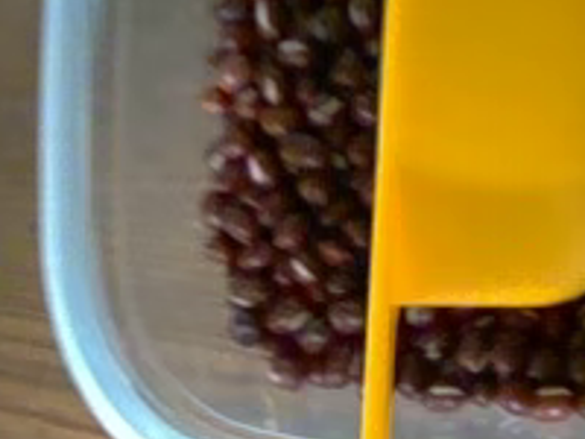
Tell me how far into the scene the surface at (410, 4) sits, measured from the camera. 3.9 in.
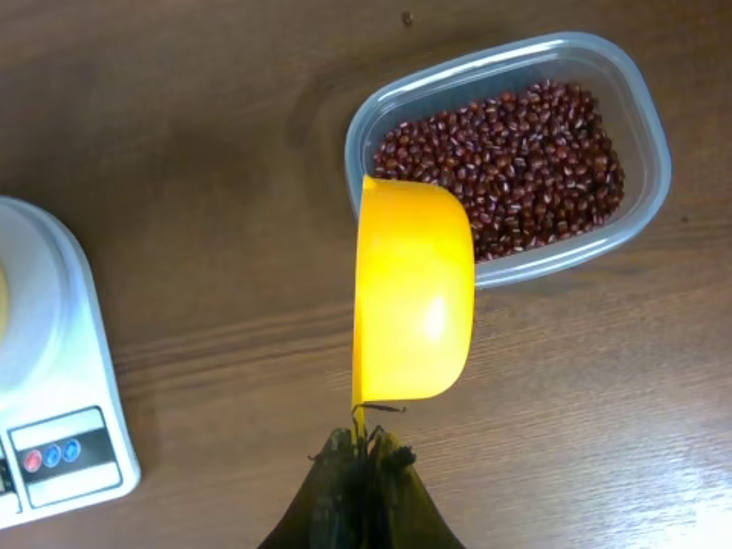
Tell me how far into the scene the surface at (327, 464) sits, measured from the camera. 3.0 in.
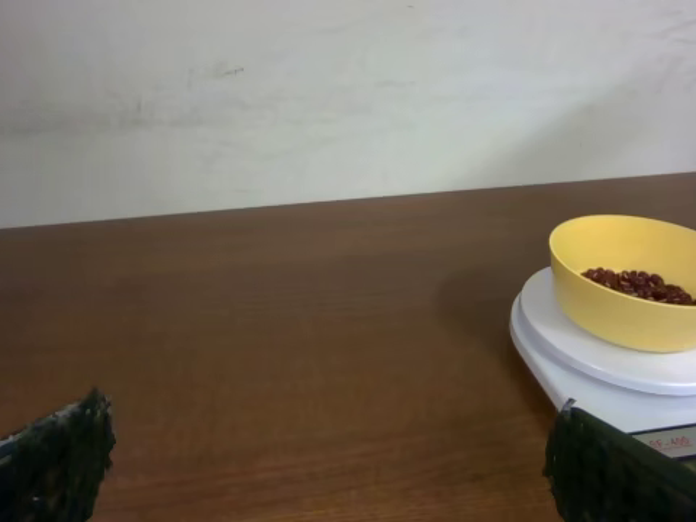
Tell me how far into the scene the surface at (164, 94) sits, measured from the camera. 21.2 in.
